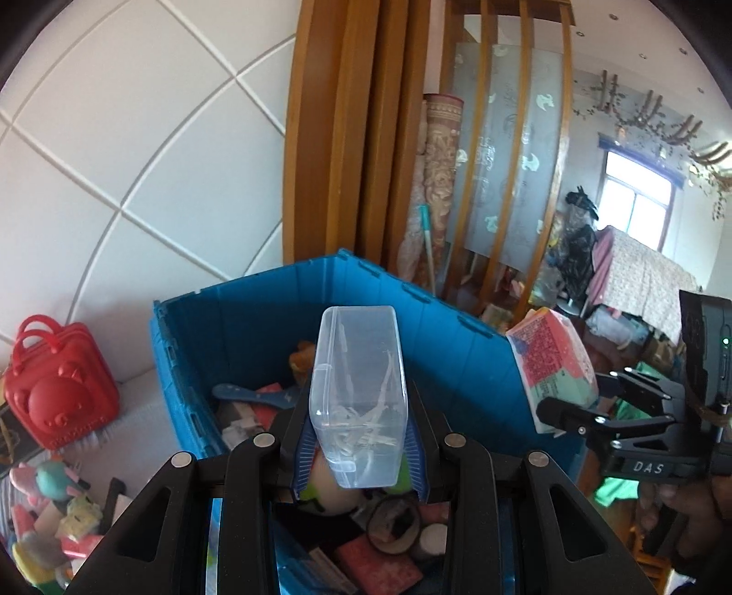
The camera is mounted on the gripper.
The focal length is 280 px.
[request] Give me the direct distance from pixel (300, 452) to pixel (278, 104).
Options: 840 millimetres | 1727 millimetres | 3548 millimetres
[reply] 840 millimetres
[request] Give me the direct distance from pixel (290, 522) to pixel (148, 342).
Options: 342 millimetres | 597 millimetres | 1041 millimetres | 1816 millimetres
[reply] 597 millimetres
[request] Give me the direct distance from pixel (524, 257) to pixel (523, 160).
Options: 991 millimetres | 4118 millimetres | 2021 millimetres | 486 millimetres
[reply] 486 millimetres
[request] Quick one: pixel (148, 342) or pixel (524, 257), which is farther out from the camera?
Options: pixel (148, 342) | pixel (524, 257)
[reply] pixel (524, 257)
